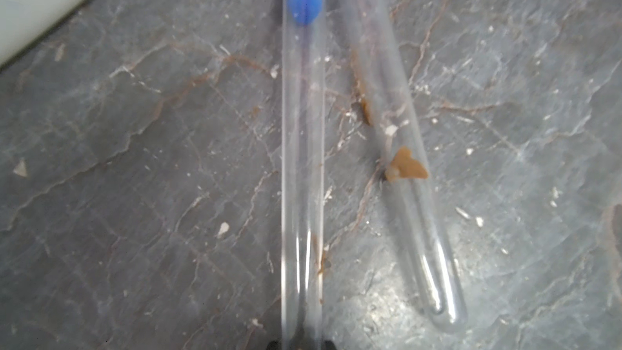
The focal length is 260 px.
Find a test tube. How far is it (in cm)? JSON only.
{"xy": [377, 62], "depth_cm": 9.9}
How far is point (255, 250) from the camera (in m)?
0.097
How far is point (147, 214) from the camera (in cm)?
9.6
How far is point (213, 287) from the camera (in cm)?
9.6
